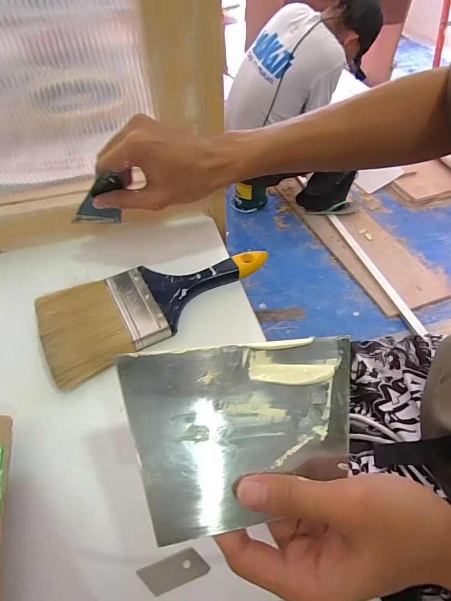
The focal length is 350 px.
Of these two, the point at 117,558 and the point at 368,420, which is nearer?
the point at 117,558

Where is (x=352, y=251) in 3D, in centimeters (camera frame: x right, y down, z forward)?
(59.6, -23.2, 163.1)

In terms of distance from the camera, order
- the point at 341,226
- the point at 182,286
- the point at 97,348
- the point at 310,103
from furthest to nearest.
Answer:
the point at 341,226 > the point at 310,103 > the point at 182,286 > the point at 97,348

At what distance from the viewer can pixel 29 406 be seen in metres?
0.31

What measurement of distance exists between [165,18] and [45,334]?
1.007 feet

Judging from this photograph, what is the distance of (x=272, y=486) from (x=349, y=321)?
1280 millimetres

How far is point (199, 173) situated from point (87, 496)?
28.3cm

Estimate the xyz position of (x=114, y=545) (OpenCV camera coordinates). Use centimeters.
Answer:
(-7.8, 17.2, 24.3)

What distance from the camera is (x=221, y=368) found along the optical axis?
20.2 cm

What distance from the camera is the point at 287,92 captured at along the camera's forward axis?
1.27 m

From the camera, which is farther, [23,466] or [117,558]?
[23,466]

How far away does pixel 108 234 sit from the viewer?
0.46m

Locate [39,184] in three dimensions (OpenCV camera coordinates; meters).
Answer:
(-0.227, -0.142, 0.425)

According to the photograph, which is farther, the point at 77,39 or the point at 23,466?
the point at 77,39

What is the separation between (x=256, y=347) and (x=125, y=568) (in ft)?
0.58

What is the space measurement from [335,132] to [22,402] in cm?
37.8

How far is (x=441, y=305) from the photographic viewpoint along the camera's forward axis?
1.43 m

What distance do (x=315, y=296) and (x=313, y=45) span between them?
0.91 m

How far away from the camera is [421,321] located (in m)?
1.39

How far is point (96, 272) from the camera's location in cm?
40.8

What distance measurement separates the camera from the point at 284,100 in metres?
1.29

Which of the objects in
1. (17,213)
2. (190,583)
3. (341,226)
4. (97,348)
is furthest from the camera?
(341,226)

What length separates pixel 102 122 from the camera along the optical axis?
1.770 feet
